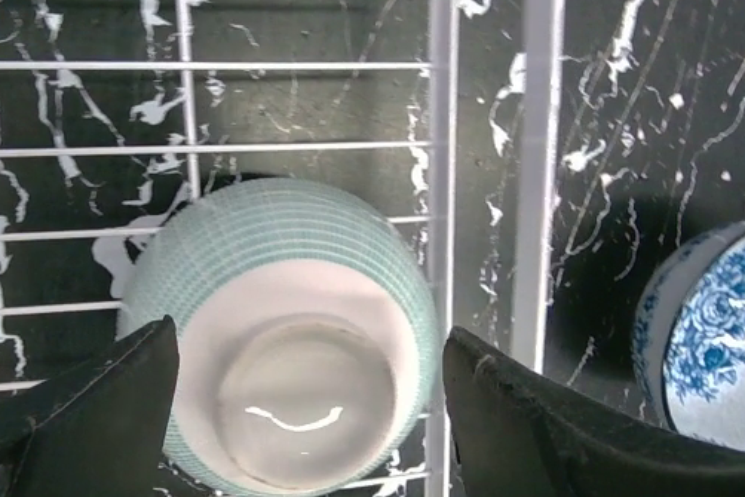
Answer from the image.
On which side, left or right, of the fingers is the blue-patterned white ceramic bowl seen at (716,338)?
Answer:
Right.
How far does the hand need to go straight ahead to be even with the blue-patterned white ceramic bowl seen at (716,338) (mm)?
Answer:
75 mm.
